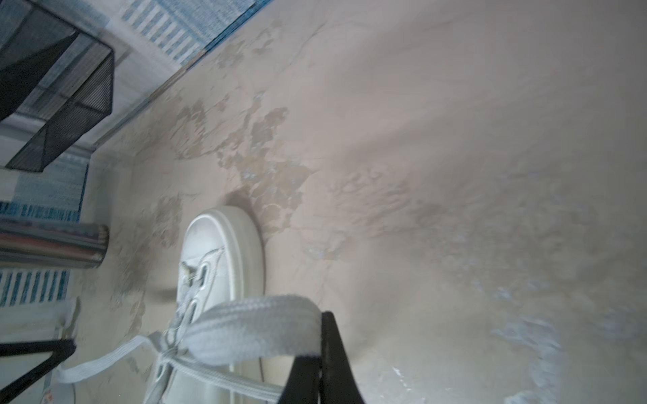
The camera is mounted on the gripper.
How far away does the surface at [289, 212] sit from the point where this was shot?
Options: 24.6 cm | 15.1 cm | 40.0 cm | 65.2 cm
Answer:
24.6 cm
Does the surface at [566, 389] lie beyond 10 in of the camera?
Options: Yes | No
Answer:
No
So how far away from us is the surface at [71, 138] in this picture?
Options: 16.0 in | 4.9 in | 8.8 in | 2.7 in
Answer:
16.0 in
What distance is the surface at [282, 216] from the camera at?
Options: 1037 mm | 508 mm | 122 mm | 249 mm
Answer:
249 mm
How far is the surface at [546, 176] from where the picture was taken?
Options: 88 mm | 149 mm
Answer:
149 mm
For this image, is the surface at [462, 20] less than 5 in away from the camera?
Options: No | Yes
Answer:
No
